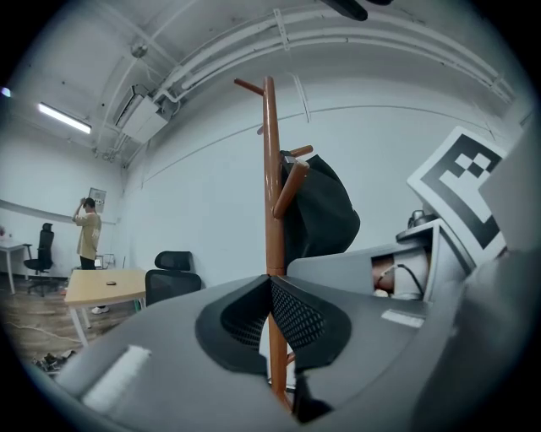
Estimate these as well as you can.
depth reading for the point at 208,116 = 1272 millimeters
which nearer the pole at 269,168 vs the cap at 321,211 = the cap
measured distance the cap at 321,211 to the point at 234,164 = 954 millimeters
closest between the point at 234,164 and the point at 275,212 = the point at 275,212
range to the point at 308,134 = 780 millimeters
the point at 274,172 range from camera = 172 millimeters
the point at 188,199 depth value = 1084 millimeters
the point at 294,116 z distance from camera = 843 millimeters
